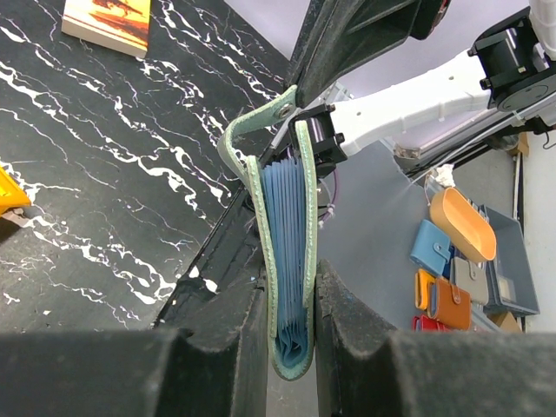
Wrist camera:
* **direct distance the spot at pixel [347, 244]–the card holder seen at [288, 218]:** 557 millimeters
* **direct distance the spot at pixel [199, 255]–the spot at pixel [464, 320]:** 518 millimeters
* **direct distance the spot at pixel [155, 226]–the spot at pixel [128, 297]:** 94 millimeters
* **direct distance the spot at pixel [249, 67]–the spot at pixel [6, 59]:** 359 millimeters
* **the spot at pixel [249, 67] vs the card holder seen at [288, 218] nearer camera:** the card holder seen at [288, 218]
